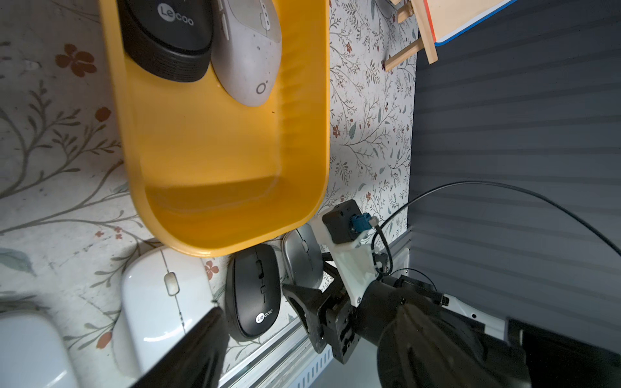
Question: gripper too close to the white mouse located at (246, 53). which way should it move sideways, left or right?
Answer: right

Question: Down or up in the picture: which way must the white mouse located at (246, 53) go to end up at the dark mouse located at (300, 245)?
Answer: down

Question: Straight-line from the fingertips, is the black mouse located at (253, 276) at most 30cm away? Reply YES or NO.
Answer: YES

Question: quick check: gripper to the left of the dark mouse located at (300, 245)? Reply YES or NO.
Answer: NO

